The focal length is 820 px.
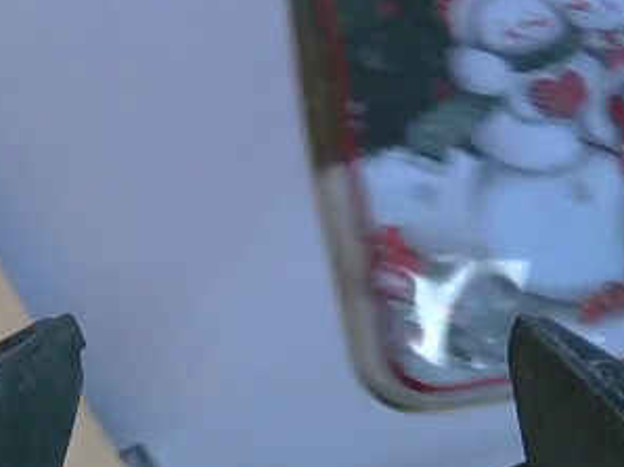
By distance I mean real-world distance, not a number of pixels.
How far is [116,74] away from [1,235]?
0.653ft

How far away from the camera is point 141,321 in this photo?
0.860 m

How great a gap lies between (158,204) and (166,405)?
229 millimetres

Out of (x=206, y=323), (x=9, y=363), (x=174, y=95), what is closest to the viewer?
(x=9, y=363)

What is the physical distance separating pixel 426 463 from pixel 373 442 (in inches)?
2.78

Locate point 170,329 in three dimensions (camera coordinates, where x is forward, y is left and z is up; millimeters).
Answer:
(866, 149, -102)

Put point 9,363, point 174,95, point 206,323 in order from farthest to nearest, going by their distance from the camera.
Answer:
1. point 206,323
2. point 174,95
3. point 9,363

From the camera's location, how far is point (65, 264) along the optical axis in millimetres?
831

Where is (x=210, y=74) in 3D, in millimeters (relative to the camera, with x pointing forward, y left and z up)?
(786, 97, 152)

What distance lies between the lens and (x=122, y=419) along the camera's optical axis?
0.894 m

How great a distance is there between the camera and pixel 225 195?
2.706 ft

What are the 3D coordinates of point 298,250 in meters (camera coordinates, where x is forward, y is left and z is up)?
(0.852, 0.014, -0.018)

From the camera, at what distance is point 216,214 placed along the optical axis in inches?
32.70

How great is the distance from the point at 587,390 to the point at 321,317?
0.778 m

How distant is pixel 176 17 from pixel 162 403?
0.408 m

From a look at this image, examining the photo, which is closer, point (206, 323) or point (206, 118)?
point (206, 118)

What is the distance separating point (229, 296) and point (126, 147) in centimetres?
18.6

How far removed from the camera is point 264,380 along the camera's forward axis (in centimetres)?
89.8

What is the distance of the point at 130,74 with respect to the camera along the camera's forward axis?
77.9 centimetres

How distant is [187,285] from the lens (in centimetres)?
85.2

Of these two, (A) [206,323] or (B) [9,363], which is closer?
(B) [9,363]

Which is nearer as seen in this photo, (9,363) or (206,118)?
(9,363)

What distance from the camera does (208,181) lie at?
818 millimetres
